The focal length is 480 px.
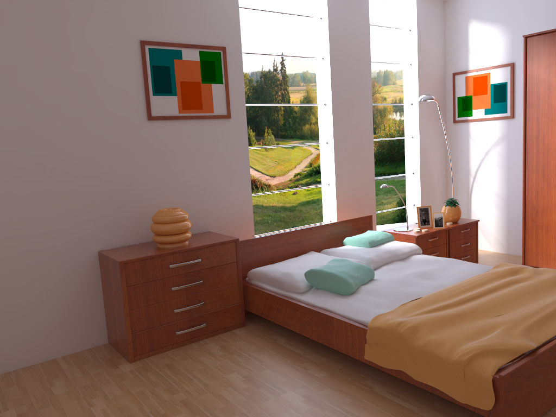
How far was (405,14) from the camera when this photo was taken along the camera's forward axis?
4875 millimetres

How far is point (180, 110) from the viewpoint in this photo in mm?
3355

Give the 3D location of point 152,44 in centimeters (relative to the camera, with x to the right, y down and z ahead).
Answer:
(-83, -109, 320)

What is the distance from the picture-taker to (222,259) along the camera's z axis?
3.18 metres

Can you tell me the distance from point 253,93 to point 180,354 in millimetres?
3966

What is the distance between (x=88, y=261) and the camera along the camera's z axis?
306 centimetres

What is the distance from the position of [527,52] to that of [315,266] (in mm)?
2561

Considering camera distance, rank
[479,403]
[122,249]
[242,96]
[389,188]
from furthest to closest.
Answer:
[389,188] → [242,96] → [122,249] → [479,403]

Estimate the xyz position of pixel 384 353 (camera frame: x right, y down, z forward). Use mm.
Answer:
(517, 708, 2346)

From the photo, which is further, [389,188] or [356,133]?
[389,188]

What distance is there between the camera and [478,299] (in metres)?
2.61

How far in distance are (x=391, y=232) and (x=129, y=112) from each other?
2313mm

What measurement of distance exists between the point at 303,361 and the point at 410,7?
147 inches

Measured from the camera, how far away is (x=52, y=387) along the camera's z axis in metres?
2.61

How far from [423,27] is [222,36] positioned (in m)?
2.36

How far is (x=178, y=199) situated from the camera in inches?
134

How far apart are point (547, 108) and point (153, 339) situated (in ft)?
11.4

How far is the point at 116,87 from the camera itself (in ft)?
10.1

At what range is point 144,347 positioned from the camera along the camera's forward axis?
2.90m

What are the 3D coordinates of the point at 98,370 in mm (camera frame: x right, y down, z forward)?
(-1037, 936, 2782)

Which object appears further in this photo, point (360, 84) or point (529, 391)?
point (360, 84)

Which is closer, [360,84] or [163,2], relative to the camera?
[163,2]

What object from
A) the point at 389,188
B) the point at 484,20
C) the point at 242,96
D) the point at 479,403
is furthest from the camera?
the point at 389,188
